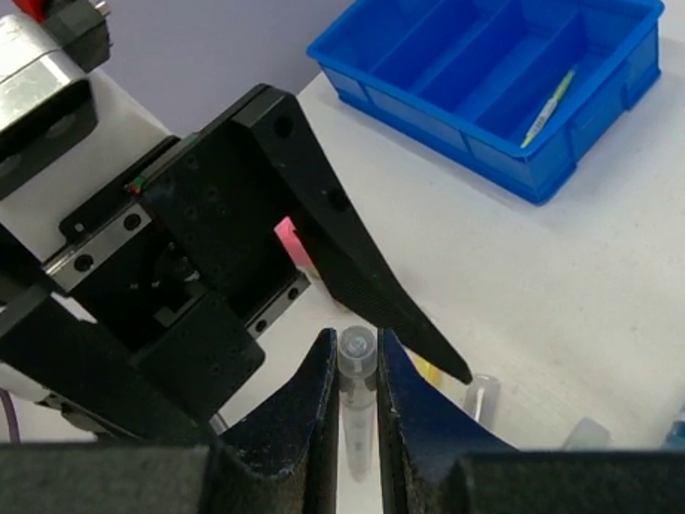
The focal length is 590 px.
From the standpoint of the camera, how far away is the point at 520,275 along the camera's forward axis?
1.702ft

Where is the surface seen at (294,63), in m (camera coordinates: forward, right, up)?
(0.833, -0.067, 0.276)

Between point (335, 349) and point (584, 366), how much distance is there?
1.272ft

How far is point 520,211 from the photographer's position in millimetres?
552

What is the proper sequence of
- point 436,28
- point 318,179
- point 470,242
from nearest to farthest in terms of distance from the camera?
1. point 318,179
2. point 470,242
3. point 436,28

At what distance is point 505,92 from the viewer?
56.0cm

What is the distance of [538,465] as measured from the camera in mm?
32

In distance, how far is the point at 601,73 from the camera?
48.7 cm

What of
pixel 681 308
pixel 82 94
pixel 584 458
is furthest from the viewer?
pixel 681 308

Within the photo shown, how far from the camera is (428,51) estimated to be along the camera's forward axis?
2.273 ft

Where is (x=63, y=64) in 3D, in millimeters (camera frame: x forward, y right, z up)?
(148, -70, 48)

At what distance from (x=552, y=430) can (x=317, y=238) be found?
12.46 inches

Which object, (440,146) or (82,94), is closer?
(82,94)

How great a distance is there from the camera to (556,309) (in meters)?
0.49

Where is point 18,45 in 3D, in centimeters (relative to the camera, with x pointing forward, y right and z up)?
(14.5, -8.0, 5.2)

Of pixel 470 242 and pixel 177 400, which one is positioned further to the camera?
pixel 470 242

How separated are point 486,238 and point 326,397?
18.91 inches

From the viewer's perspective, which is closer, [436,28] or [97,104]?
[97,104]

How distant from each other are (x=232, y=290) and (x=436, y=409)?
15.1cm

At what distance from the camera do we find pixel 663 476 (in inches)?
1.24

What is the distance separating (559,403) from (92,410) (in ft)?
1.22

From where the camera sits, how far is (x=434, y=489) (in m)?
0.04

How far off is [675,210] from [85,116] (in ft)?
1.57
